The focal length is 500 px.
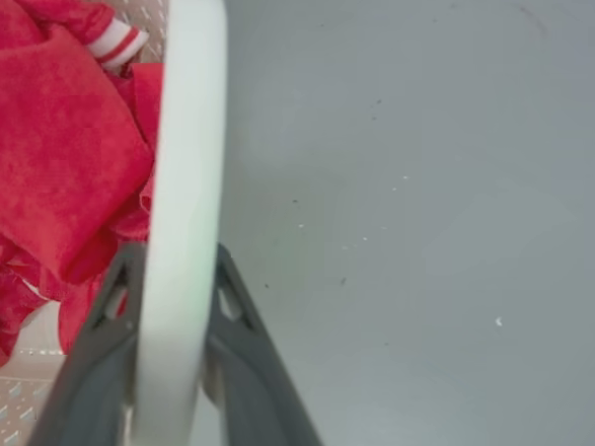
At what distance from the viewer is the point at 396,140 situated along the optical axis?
0.28 m

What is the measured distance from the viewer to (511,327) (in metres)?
0.30

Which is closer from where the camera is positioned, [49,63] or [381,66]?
[49,63]

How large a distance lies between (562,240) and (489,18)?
0.389 feet

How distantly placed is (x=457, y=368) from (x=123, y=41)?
0.24 meters

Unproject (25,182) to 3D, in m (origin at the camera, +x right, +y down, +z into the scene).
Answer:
(-0.108, -0.017, 0.183)

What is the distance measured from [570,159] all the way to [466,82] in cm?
6.5

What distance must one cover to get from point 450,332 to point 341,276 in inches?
2.55

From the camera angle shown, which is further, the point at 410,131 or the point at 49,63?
the point at 410,131

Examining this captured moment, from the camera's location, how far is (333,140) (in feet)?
0.91

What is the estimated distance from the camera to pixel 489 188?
28.9 cm

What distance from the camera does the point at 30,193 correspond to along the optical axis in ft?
0.61

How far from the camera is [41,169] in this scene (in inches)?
7.31

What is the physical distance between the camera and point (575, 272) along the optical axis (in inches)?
11.80

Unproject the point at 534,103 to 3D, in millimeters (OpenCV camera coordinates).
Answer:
(114, -59, 287)

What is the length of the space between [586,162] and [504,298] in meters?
0.08

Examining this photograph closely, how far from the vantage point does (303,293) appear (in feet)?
0.93

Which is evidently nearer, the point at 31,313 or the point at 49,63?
the point at 49,63

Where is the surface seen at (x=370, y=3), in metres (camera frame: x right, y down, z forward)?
(0.035, -0.111, 0.272)

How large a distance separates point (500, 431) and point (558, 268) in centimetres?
9.3

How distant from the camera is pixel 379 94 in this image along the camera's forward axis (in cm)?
27.7
